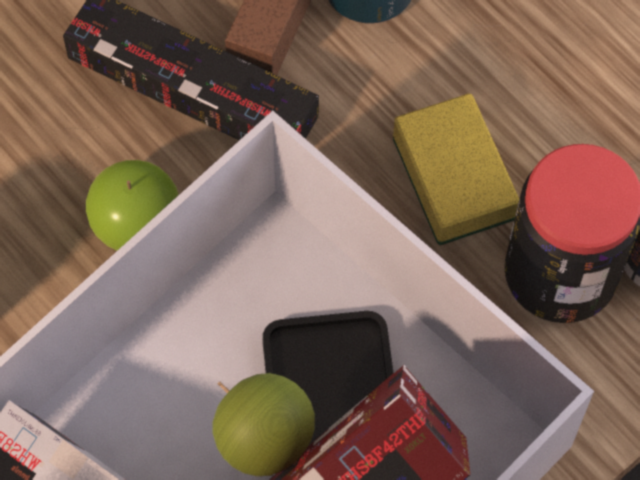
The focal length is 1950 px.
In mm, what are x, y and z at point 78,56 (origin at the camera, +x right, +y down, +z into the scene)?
(-188, -143, 1514)

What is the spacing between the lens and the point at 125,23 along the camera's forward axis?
149.8 centimetres

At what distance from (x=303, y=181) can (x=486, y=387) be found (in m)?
0.200

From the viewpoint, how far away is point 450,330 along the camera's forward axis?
1404mm

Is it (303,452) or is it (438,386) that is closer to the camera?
(303,452)

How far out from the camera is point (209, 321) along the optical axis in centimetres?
143.7

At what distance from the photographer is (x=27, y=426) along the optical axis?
1.320 meters

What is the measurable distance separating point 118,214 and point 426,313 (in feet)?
0.770

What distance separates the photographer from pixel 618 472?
1396mm

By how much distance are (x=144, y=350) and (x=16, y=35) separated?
0.288 meters

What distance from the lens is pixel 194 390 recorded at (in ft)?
4.642

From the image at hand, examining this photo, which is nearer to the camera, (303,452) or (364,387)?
(303,452)

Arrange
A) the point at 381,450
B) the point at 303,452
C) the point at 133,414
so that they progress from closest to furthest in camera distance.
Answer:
the point at 381,450 → the point at 303,452 → the point at 133,414

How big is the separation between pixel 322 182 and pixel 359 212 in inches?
1.44

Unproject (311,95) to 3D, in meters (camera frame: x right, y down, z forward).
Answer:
(-0.006, -0.109, 1.474)

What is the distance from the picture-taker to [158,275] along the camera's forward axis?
1410 millimetres

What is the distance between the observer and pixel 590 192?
52.39 inches
